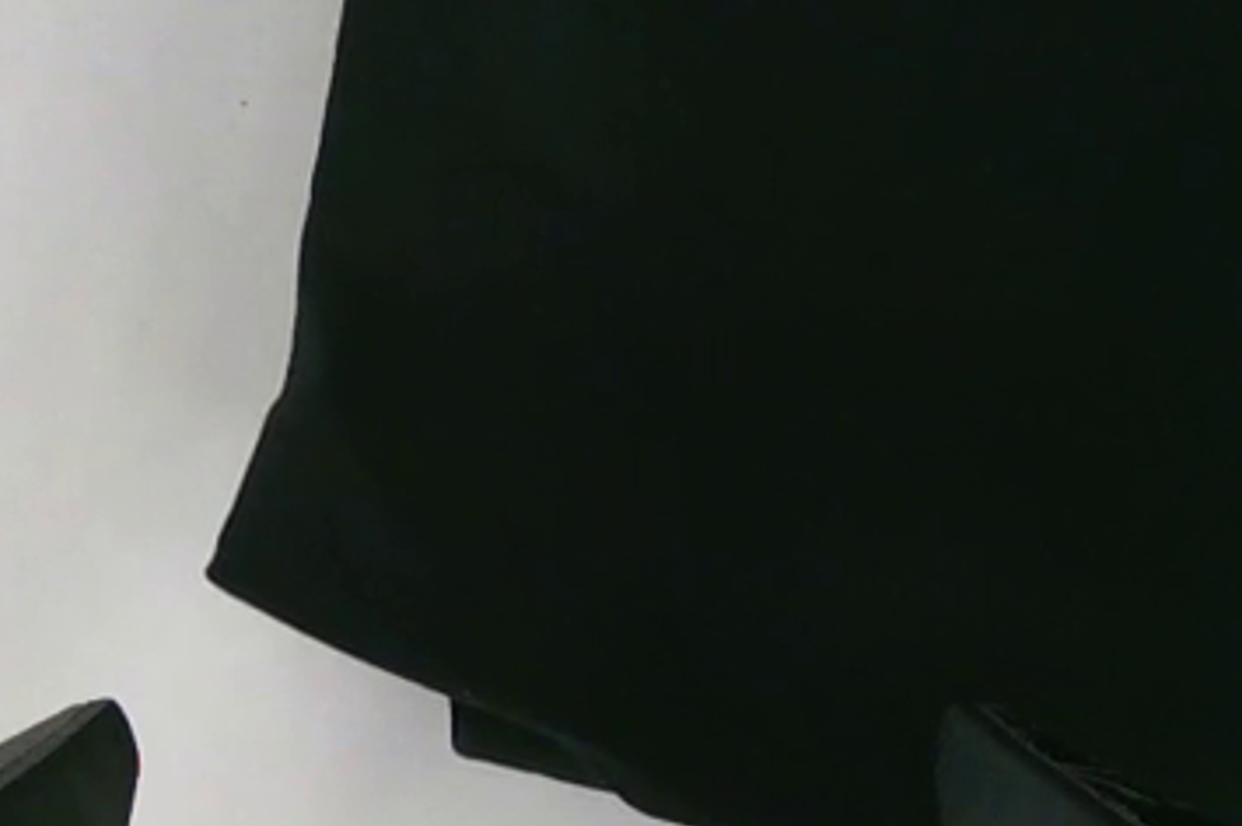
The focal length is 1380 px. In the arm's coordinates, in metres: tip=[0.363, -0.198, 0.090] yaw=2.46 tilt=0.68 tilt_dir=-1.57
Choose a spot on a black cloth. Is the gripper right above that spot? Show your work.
Black cloth: pixel (967, 211)
Spot straight below the gripper: (694, 578)
Offset right in the image: about 0.029 m
Offset up in the image: about 0.050 m
Image right, in the arm's axes = (cos(yaw), sin(yaw)) = (cos(2.46), sin(2.46)) = (-0.777, 0.630)
Image up, in the arm's axes = (-sin(yaw), cos(yaw)) = (-0.630, -0.777)
Move = offset right * image right + offset up * image up = 0.029 * (-0.777, 0.630) + 0.050 * (-0.630, -0.777) = (-0.054, -0.021) m
New position = tip + move = (0.363, -0.198) + (-0.054, -0.021) = (0.309, -0.219) m
Distance to move = sqrt((-0.054)^2 + (-0.021)^2) = 0.058 m
Lined up (within 0.02 m)? 0.058 >= 0.02, so no
